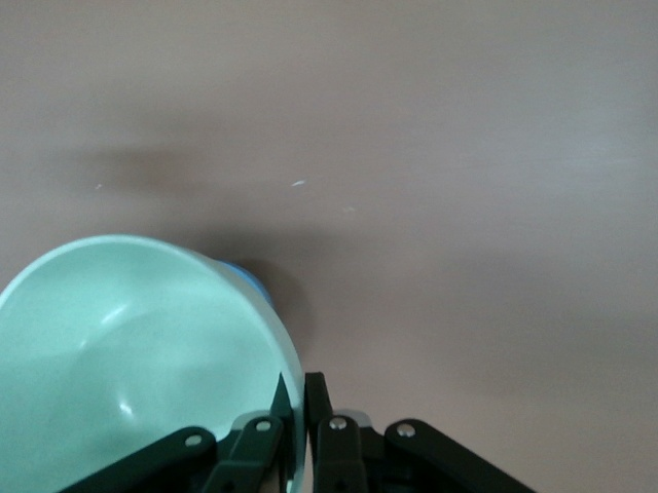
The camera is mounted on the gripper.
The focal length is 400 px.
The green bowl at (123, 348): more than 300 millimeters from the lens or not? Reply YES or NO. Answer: NO
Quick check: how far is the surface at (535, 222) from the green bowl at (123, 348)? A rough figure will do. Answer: 345 millimeters
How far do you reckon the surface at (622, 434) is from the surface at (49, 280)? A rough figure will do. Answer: 472 millimeters
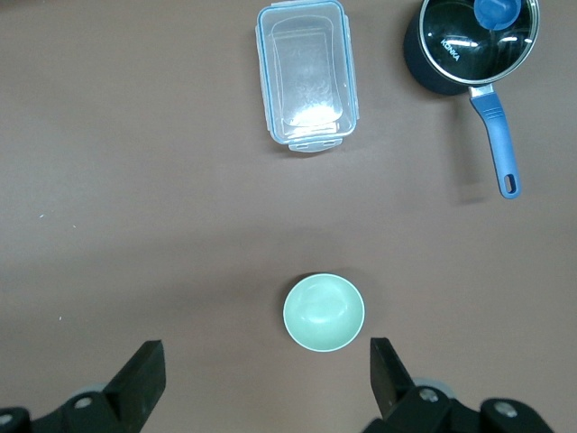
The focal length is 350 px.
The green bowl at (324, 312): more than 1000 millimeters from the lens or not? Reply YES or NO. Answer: NO
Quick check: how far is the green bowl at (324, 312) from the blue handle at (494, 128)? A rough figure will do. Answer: 398 millimeters
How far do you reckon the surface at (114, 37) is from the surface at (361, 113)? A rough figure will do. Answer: 429 millimeters
